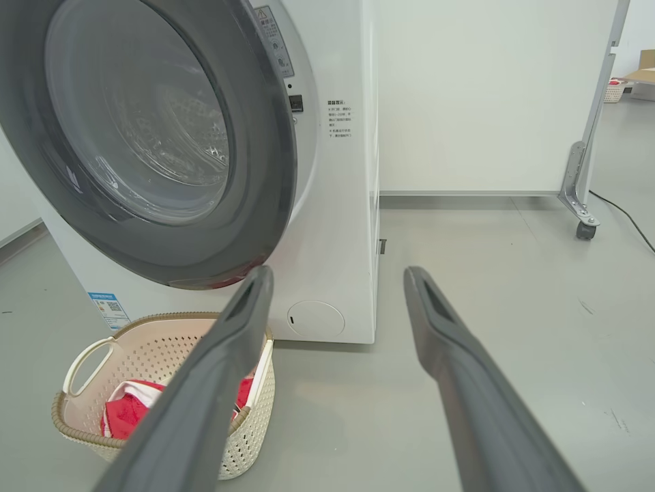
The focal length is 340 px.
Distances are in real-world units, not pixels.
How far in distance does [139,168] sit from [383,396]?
21.26 inches

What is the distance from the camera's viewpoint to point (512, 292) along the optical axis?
747mm

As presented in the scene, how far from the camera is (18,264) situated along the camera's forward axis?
103.3 centimetres

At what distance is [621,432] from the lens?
0.47m

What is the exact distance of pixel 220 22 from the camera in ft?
0.98

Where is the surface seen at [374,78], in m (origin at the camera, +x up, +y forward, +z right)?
(0.227, 0.454, 0.063)

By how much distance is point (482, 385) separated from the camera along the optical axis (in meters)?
0.07

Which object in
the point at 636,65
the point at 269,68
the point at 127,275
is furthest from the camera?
the point at 636,65

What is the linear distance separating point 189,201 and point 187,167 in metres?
0.05

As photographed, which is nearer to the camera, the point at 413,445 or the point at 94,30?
the point at 94,30

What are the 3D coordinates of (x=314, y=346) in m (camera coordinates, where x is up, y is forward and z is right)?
(-0.194, 0.653, -0.025)

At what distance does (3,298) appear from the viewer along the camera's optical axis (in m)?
0.89

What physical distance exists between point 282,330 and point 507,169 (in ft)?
2.65

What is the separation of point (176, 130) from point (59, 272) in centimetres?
79.6

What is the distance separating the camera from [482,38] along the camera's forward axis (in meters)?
0.81

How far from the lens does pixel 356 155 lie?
422mm

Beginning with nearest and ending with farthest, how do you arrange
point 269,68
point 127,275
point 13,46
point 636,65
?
point 269,68 → point 13,46 → point 127,275 → point 636,65

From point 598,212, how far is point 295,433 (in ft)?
3.56

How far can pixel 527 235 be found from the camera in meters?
0.94

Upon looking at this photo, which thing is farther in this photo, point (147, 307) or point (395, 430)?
point (147, 307)

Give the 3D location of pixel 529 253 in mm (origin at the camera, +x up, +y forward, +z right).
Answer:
(-19, 869, 523)

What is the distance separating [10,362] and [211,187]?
0.64 metres

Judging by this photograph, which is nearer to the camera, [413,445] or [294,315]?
[413,445]
